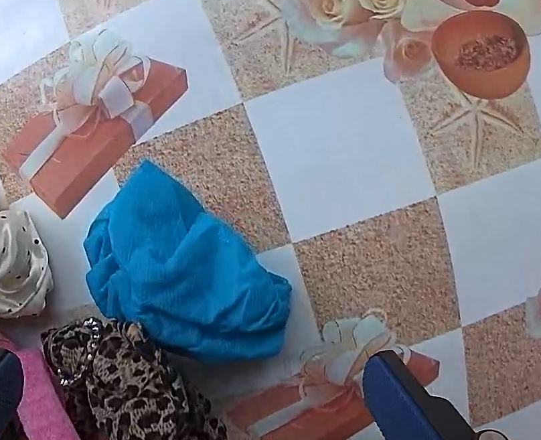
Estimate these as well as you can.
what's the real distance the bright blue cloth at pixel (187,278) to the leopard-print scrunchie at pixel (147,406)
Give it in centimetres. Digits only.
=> 4.8
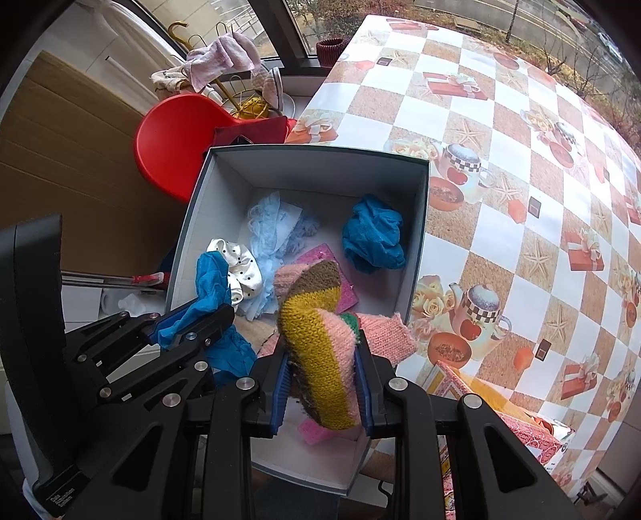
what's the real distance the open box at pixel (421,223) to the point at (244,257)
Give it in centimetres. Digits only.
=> 16.2
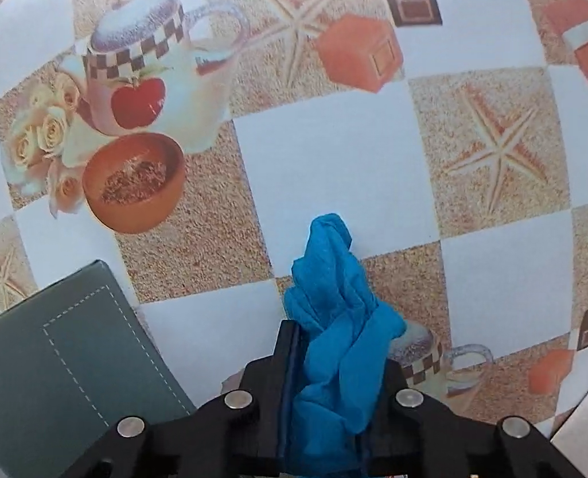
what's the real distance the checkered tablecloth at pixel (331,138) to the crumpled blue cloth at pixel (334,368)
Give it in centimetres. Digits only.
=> 7.9
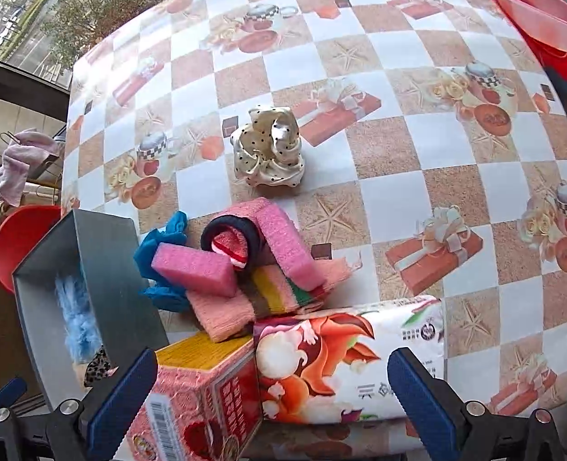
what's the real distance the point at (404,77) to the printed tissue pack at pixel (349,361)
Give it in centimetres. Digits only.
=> 29.2
